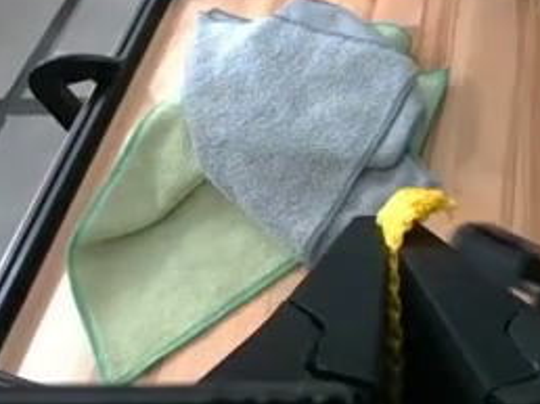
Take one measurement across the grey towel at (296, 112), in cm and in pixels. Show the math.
Actual size ≈ 16.8 cm
Edges: (206, 173), (390, 50)
Size in pixels = √((390 − 206)² + (173 − 50)²) = 221 px
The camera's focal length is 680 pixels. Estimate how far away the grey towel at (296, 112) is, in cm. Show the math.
Distance from the camera = focal length × actual size ÷ size in pixels = 680 × 16.8 ÷ 221 = 51.7 cm
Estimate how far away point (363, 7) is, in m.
0.625
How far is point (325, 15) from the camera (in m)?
0.573
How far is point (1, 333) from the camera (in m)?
0.516
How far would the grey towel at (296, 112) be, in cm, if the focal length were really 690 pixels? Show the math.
Distance from the camera = focal length × actual size ÷ size in pixels = 690 × 16.8 ÷ 221 = 52.5 cm
